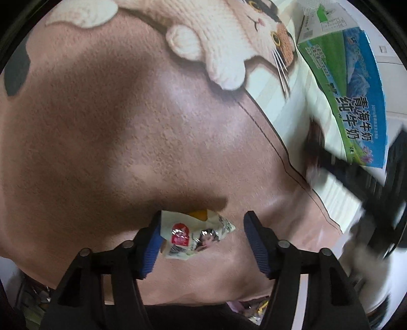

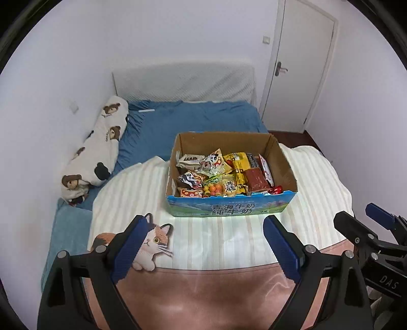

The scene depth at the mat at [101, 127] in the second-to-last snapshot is 8.1 cm.
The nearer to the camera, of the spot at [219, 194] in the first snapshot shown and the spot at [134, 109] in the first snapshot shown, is the spot at [134, 109] in the first snapshot shown.
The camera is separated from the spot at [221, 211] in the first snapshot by 14.5 cm.
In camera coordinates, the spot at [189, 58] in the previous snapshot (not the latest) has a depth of 8.4 cm.
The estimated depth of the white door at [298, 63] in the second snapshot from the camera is 103.1 cm.
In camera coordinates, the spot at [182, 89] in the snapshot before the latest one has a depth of 9.2 cm.
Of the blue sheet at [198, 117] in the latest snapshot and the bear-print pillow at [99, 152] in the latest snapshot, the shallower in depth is the bear-print pillow.
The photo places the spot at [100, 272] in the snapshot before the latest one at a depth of 5.4 cm.
